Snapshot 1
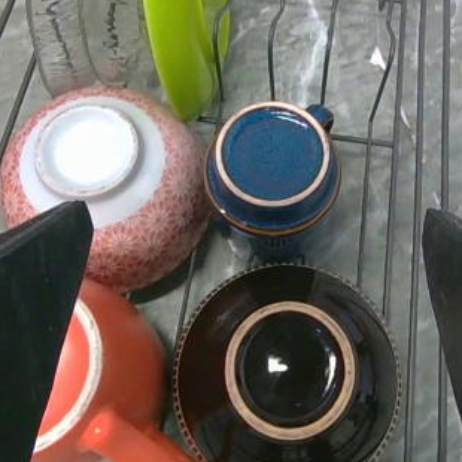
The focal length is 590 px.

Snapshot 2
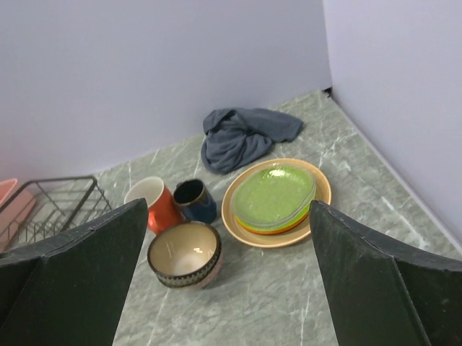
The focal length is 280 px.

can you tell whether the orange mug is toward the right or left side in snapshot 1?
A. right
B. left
B
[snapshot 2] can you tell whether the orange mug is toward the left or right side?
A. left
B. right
A
